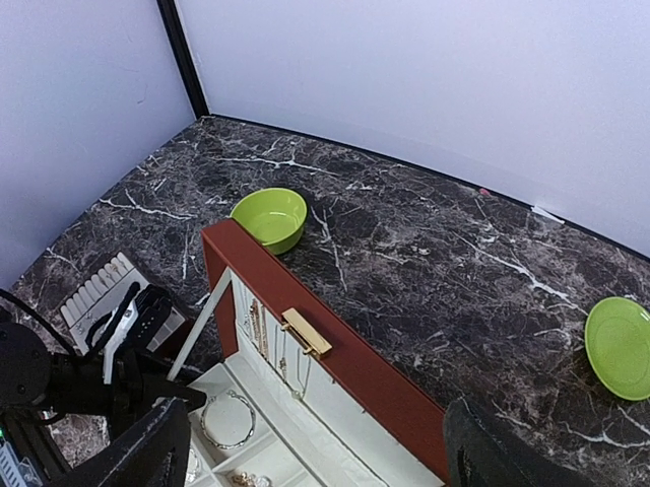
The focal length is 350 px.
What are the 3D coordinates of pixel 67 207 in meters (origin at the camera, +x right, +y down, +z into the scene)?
(-0.565, -0.084, 0.652)

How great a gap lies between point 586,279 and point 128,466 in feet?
1.836

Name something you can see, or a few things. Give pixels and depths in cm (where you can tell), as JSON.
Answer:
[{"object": "green plate", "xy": [620, 347]}, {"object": "lime-green bowl", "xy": [269, 216], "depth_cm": 53.4}, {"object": "silvery bangle", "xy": [229, 421]}]

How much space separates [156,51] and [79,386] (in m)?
0.768

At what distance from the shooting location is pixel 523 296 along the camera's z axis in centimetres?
40.8

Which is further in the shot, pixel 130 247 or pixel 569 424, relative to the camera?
pixel 130 247

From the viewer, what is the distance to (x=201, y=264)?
1.678 feet

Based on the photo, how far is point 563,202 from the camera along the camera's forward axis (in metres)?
0.481

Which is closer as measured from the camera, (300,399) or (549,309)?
(300,399)

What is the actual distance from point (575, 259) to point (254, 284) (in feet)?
1.597

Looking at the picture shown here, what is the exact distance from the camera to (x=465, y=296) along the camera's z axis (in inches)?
16.65

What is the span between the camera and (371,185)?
579 mm

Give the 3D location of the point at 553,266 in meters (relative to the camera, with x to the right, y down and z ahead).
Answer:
(0.348, 0.032, 0.429)

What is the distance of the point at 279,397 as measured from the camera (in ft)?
0.965

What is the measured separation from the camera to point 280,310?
19.3cm

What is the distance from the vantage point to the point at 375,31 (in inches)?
18.95

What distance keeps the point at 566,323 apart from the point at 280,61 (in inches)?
26.30

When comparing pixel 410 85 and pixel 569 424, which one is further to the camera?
pixel 410 85
